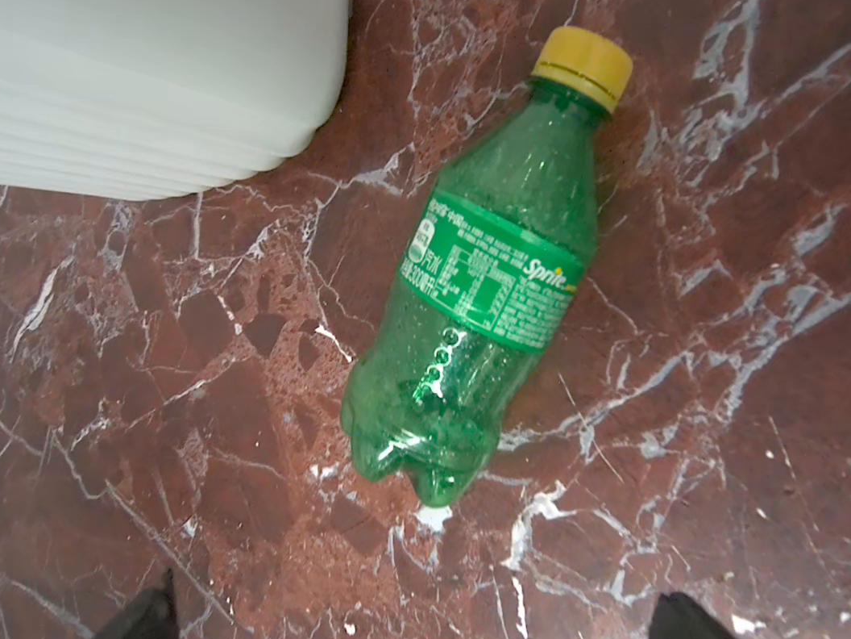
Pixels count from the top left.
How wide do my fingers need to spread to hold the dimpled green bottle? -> I'd say 2.2 inches.
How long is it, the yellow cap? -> Estimated 1.1 inches.
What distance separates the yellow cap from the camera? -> Looks like 6.8 inches.
